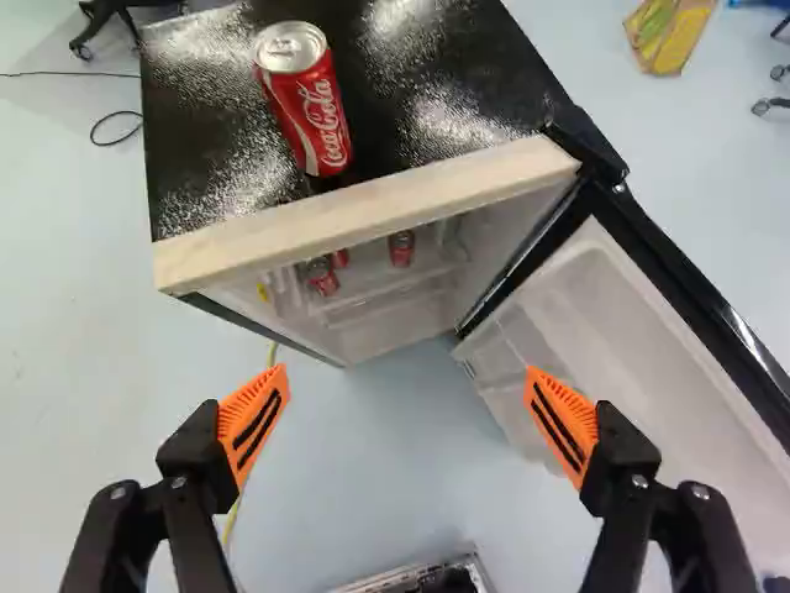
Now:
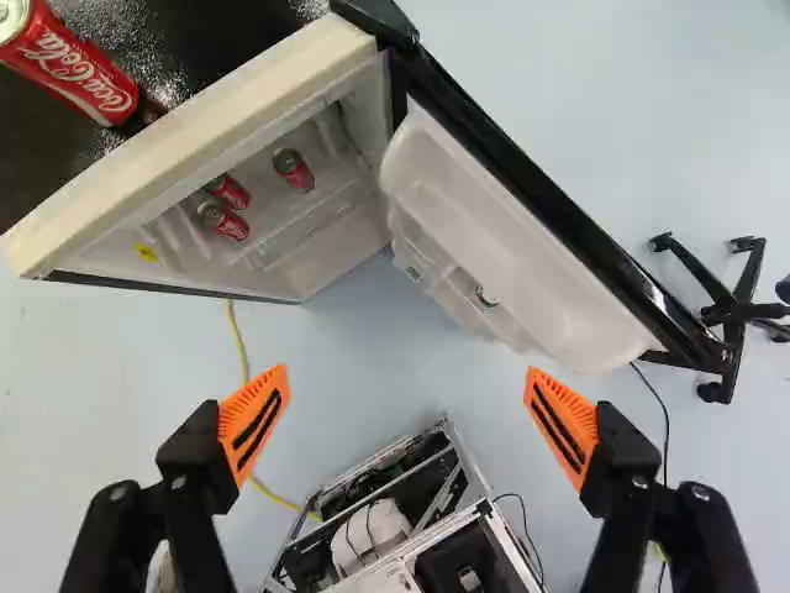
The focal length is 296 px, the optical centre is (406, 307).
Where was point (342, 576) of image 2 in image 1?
out of view
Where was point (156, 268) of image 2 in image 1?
[265, 309]
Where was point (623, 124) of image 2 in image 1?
hidden
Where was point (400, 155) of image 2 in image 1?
[566, 264]
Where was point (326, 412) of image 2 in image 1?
[333, 501]
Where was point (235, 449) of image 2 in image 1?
on the gripper
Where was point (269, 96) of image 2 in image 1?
[473, 189]
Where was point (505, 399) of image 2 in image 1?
[542, 544]
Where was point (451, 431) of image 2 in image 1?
[477, 572]
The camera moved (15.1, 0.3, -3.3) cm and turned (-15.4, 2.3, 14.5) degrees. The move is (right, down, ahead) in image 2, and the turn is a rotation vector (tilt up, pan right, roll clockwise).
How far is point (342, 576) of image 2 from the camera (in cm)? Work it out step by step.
Same point in image 1: out of view, so can't triangulate
Estimated depth ≈ 61.1 cm
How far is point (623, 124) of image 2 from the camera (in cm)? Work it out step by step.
Same point in image 1: hidden, so can't triangulate
Estimated depth ≈ 114.5 cm
